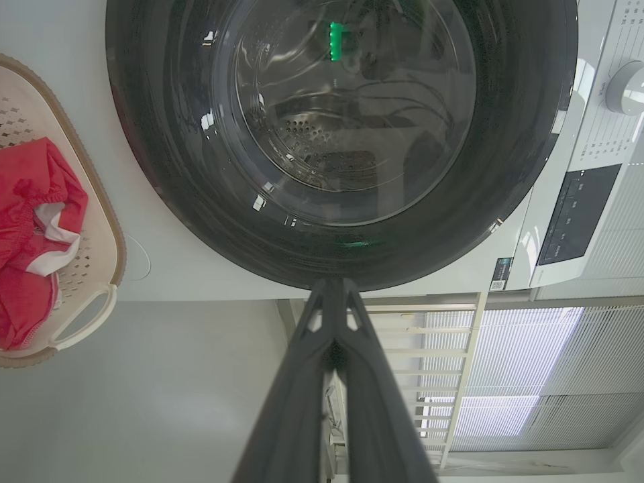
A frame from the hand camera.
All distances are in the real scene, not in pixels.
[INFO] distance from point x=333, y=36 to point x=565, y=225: 39.4 centimeters
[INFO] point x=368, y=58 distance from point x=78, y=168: 34.1 centimeters
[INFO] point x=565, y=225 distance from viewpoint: 44.0 centimeters
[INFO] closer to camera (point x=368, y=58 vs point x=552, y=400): point x=368, y=58
